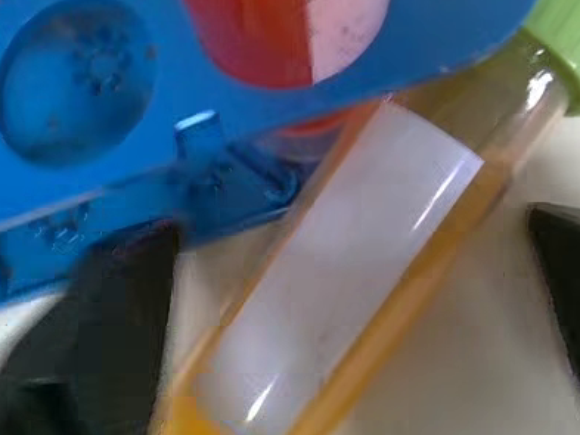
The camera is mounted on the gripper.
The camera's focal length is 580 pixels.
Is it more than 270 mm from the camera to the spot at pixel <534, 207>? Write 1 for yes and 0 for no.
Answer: 0
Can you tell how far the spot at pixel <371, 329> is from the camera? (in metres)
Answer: 0.099
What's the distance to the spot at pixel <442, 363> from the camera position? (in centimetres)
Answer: 11.5
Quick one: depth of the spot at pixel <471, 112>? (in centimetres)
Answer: 9.6
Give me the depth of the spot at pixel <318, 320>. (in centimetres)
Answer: 10.0
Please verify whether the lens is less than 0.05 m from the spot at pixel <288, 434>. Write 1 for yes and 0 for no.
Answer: 0
